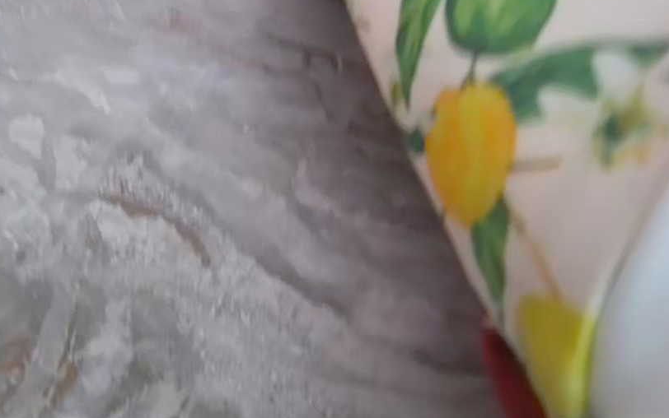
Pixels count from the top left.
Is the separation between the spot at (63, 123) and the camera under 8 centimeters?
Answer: no
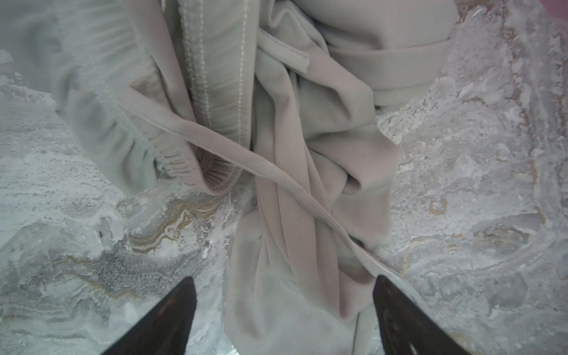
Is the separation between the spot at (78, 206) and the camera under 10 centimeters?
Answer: no
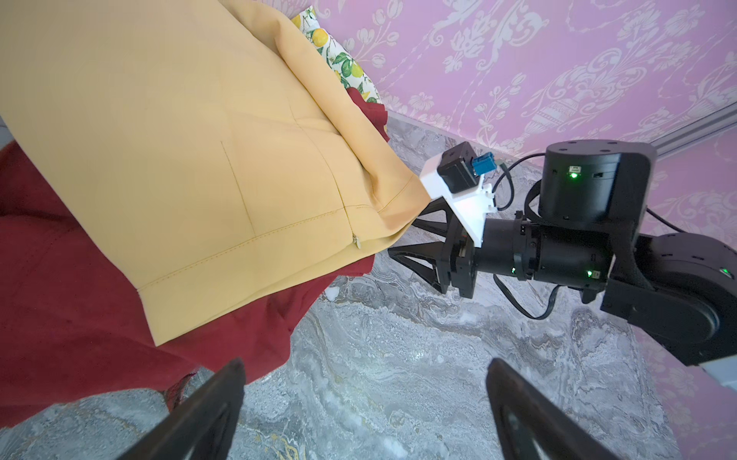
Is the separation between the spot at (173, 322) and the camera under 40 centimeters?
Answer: yes
